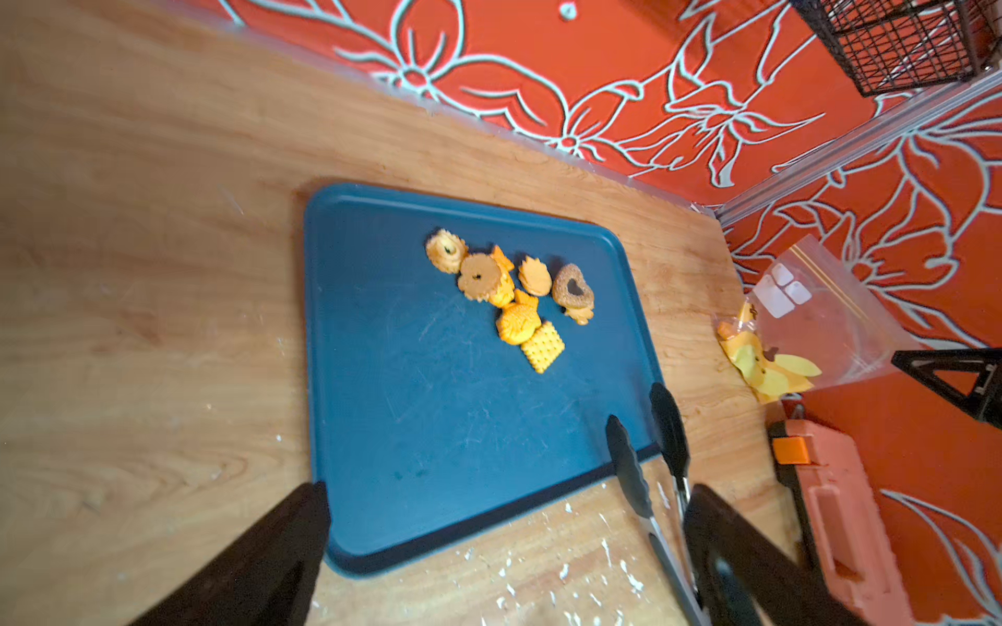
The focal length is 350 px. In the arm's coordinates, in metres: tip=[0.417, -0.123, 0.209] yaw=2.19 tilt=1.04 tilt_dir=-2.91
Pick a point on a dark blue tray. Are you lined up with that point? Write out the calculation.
Dark blue tray: at (450, 440)
Going straight down, the gripper lands at: (360, 493)
Error right in the picture ≈ 0.062 m
Error up in the picture ≈ 0.035 m
Picture right, in the arm's axes = (cos(yaw), sin(yaw)) = (cos(2.19), sin(2.19)) = (-0.580, 0.814)
Picture up, in the arm's axes = (-sin(yaw), cos(yaw)) = (-0.814, -0.580)
Move = error right · picture right + error up · picture up = 0.062 · (-0.580, 0.814) + 0.035 · (-0.814, -0.580) = (-0.064, 0.030) m
Target = tip + move = (0.417, -0.123) + (-0.064, 0.030) = (0.353, -0.093) m
Distance to move = √((-0.064)² + 0.030²) = 0.071 m
Lined up (within 0.02 m)? 0.071 ≥ 0.02, so no
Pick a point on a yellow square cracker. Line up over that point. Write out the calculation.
Yellow square cracker: at (544, 346)
Going straight down, the gripper lands at: (360, 493)
Error right in the picture ≈ 0.151 m
Error up in the picture ≈ 0.121 m
Picture right, in the arm's axes = (cos(yaw), sin(yaw)) = (cos(2.19), sin(2.19)) = (-0.580, 0.814)
Picture up, in the arm's axes = (-sin(yaw), cos(yaw)) = (-0.814, -0.580)
Move = error right · picture right + error up · picture up = 0.151 · (-0.580, 0.814) + 0.121 · (-0.814, -0.580) = (-0.186, 0.053) m
Target = tip + move = (0.417, -0.123) + (-0.186, 0.053) = (0.231, -0.070) m
Distance to move = √((-0.186)² + 0.053²) = 0.193 m
Lined up before moving (within 0.02 m)? 0.193 ≥ 0.02, so no
